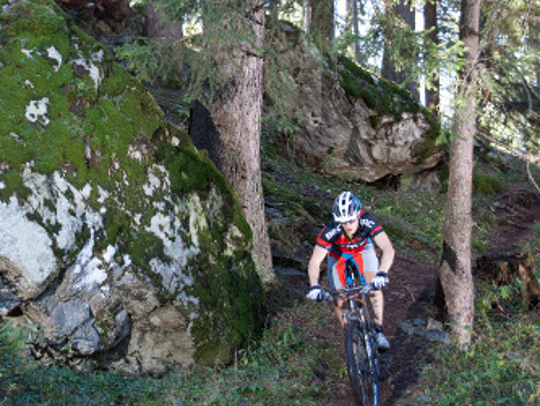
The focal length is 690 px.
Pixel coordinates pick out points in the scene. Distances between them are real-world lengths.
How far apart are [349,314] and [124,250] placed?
220cm

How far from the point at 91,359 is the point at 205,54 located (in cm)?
358

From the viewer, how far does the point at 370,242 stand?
23.1ft

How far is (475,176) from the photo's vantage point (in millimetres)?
15647

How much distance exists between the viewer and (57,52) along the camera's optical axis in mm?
6696

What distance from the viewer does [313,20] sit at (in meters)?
8.69

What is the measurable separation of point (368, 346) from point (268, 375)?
3.52 ft

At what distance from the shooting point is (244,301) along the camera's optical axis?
24.4 feet

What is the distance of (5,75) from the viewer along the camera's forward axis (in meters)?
6.31

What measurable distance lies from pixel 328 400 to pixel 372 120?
7977mm

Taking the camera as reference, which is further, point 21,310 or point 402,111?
point 402,111

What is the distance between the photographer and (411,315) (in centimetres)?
900

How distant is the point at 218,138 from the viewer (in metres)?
8.42

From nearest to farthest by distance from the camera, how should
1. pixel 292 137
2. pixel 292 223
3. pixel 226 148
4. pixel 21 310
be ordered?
pixel 21 310
pixel 226 148
pixel 292 223
pixel 292 137

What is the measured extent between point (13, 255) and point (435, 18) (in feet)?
51.6

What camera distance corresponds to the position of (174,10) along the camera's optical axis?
7.36 meters

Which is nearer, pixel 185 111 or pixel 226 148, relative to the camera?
pixel 226 148

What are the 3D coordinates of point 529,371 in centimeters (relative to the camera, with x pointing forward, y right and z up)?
(694, 250, -161)

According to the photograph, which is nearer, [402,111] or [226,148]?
[226,148]

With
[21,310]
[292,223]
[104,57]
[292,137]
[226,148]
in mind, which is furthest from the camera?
[292,137]

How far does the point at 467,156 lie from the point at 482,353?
2.06 m

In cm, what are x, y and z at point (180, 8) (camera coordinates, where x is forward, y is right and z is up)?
(732, -97, 210)

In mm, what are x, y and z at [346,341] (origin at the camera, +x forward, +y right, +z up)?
(6624, 705, -1284)
